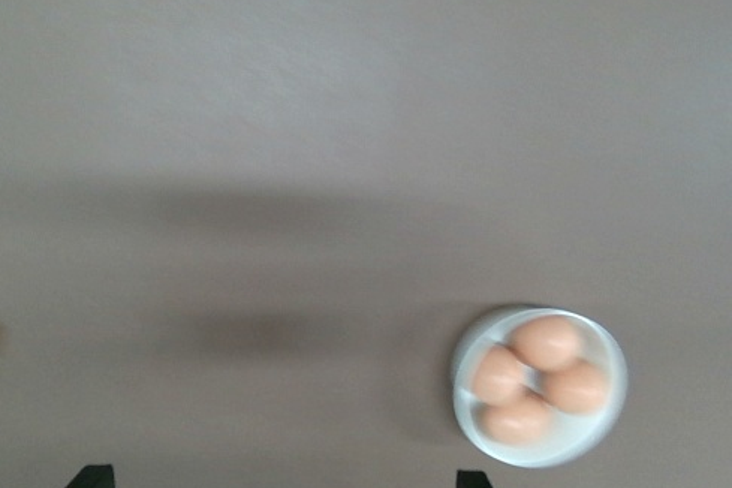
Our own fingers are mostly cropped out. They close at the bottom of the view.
how far in front of the tool tip is the bowl at <539, 385>, along the approach
[m] Number only. -> 0.260
Would the gripper have to move left or right to meet the bowl at <539, 385>? -> right
